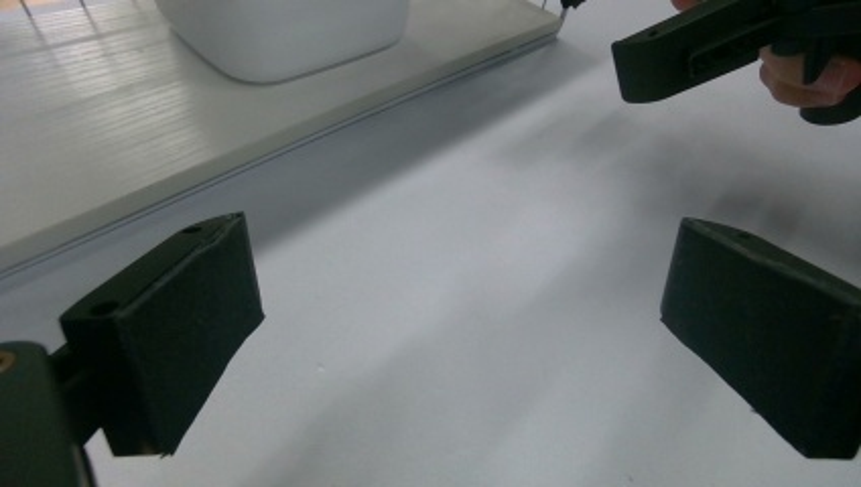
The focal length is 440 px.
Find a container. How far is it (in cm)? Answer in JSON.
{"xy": [285, 31], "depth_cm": 19.9}
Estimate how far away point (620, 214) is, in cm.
22.0
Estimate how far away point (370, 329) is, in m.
0.162
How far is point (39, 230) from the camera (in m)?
0.151
